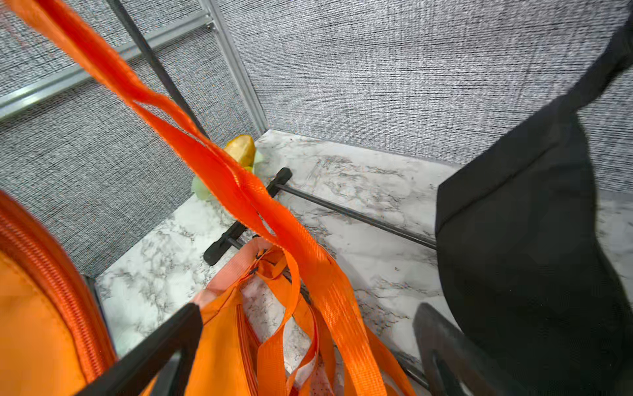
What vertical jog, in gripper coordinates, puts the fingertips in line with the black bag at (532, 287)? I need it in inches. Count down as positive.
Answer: 2.3
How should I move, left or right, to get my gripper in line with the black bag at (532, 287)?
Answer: right
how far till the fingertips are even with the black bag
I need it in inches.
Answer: 2.7
